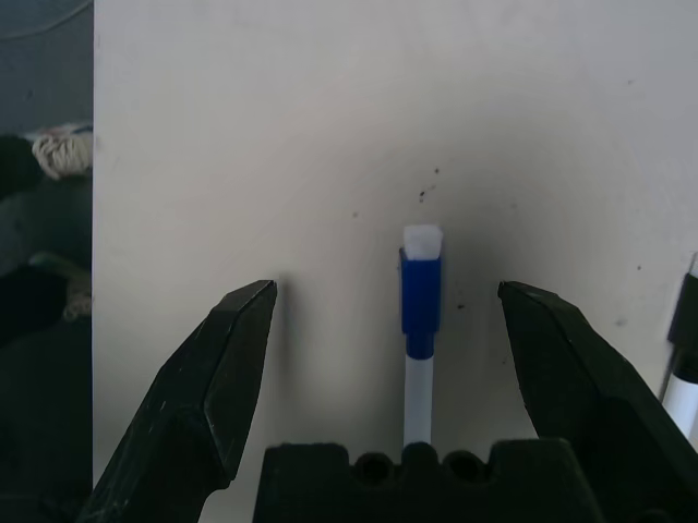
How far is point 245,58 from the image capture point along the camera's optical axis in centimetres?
10.9

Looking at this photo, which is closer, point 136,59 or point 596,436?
point 596,436

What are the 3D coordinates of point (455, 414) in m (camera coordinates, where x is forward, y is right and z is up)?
(0.143, 0.038, -0.052)

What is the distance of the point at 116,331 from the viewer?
0.14 metres

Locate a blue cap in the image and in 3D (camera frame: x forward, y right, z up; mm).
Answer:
[421,295], at (129, 24, -11)

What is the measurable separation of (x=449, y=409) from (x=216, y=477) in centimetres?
8.5

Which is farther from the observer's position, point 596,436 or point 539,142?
point 539,142

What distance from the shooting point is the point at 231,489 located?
0.16 metres

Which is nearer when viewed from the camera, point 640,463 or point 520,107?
point 640,463

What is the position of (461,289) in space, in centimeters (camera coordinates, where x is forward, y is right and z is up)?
(12.9, 3.6, -0.8)

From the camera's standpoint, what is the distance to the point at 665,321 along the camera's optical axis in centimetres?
12.9

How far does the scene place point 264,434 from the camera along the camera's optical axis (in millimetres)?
149

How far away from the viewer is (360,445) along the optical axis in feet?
0.49

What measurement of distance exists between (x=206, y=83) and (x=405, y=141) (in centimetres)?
5.4

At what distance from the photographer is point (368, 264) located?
127 millimetres

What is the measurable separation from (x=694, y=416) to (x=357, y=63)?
5.90 inches

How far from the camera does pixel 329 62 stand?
10.9cm

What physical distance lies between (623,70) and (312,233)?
0.09 m
